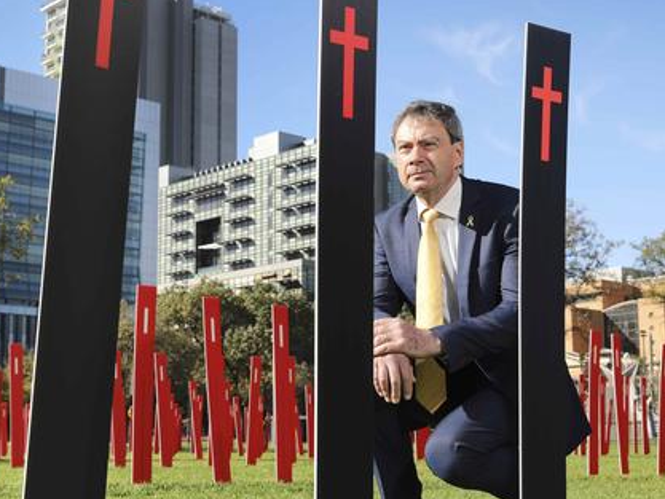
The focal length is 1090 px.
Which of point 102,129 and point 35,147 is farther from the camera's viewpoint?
point 35,147

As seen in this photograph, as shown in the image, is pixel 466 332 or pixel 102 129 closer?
pixel 102 129

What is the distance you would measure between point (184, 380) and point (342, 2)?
39.7m

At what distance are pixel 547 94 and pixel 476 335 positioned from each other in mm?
1099

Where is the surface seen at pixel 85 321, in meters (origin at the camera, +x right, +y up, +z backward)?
(-0.81, -0.24, -3.60)

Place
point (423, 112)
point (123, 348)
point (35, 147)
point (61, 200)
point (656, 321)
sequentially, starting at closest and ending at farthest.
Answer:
point (61, 200)
point (423, 112)
point (123, 348)
point (656, 321)
point (35, 147)

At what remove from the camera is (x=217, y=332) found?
1031cm

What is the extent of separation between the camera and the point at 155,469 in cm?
1368

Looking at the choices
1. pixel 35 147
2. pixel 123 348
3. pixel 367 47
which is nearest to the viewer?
pixel 367 47

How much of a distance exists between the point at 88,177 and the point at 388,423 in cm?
207

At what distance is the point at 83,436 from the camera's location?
3.61 meters

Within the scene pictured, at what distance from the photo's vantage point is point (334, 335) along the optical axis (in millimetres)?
4095

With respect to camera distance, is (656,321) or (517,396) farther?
(656,321)

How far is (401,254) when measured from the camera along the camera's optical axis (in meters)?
5.13

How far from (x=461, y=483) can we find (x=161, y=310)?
4174cm

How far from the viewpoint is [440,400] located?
16.4 feet

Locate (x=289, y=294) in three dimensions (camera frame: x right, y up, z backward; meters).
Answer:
(-2.00, -2.07, -50.76)

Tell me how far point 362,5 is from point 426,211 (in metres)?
1.14

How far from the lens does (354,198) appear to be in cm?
418

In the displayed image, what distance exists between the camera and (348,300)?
4121 millimetres

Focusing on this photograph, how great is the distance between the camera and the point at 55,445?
3572mm

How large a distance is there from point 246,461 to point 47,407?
40.8ft

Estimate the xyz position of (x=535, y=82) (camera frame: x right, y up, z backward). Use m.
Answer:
(0.88, 0.73, -4.78)
